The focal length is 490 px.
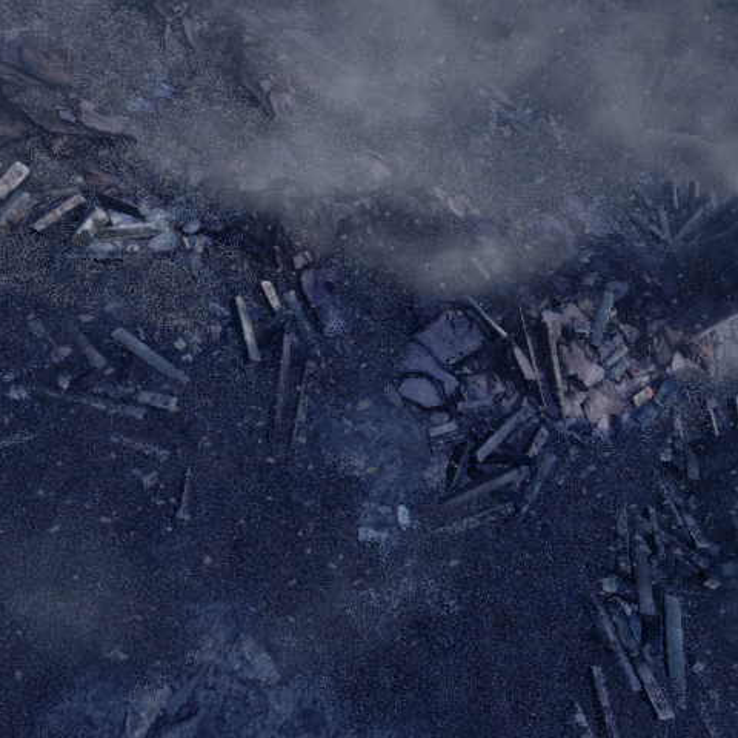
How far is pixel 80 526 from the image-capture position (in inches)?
225

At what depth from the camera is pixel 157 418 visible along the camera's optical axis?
6.45 m

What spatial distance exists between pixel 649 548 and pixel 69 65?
42.2ft

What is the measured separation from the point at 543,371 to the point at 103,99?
31.0 ft

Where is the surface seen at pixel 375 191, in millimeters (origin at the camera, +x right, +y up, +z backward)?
(109, 3366, -9338)

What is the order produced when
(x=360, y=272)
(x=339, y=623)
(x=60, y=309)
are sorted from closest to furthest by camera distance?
1. (x=339, y=623)
2. (x=60, y=309)
3. (x=360, y=272)

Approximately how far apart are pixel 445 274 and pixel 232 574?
6.14 meters

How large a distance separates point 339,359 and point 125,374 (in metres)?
3.20

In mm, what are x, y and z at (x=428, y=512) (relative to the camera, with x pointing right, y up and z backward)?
(856, -2122, -7325)

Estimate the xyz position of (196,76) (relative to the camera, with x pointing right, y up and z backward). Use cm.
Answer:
(-346, 583, -963)

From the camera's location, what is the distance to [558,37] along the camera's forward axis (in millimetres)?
12152

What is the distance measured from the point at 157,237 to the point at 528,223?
7.80 m

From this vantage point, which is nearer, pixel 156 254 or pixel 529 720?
pixel 529 720

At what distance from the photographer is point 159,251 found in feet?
25.6

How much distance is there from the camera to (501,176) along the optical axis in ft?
36.6

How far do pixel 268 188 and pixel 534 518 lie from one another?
688cm

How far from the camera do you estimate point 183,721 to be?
5.37 meters

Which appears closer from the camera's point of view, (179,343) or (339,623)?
(339,623)

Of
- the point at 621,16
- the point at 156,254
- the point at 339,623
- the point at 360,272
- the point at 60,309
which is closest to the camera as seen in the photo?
the point at 339,623

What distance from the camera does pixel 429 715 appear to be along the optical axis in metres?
6.28

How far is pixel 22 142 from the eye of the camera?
746 centimetres

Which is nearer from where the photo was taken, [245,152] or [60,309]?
[60,309]

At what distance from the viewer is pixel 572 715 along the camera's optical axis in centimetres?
667
